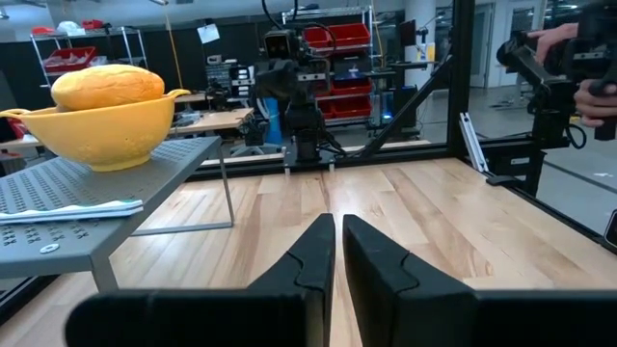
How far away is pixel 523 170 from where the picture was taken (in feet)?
2.514

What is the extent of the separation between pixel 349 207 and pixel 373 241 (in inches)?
18.98

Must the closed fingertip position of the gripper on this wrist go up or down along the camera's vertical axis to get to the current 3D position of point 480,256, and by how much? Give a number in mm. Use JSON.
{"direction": "down", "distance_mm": 83}

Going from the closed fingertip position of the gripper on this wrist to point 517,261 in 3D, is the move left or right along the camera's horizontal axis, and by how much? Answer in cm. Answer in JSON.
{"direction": "right", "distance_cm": 24.2}

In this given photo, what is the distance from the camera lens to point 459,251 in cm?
40.7

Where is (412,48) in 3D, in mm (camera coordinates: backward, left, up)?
(-3896, -1270, 1604)

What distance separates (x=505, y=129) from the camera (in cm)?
382.6

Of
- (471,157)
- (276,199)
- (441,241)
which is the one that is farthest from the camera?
(471,157)

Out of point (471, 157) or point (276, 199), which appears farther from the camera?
point (471, 157)

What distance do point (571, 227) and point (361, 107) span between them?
175.04 inches

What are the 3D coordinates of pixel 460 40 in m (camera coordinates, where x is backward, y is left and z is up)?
(-0.683, -0.330, 0.301)

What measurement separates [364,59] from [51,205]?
4.647 metres

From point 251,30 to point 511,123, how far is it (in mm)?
3891

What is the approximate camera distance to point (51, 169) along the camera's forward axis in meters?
0.385

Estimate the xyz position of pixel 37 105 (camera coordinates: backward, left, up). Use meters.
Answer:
(-4.598, 4.079, 1.057)

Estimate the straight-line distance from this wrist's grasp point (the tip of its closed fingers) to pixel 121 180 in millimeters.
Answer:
287

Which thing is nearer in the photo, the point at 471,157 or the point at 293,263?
the point at 293,263

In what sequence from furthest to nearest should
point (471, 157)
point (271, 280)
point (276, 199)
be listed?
point (471, 157) > point (276, 199) > point (271, 280)

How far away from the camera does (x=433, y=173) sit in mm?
685

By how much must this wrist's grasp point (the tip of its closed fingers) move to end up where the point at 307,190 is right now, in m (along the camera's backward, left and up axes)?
(-0.541, 0.018, -0.010)

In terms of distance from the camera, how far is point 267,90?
19.75 inches

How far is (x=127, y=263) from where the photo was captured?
0.448 m

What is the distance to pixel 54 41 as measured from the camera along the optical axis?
450.9 centimetres

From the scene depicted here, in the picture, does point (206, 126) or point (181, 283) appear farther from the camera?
point (206, 126)

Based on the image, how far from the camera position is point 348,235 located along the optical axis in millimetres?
94

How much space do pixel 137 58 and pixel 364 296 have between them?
18.376 ft

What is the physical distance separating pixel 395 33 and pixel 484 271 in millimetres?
4549
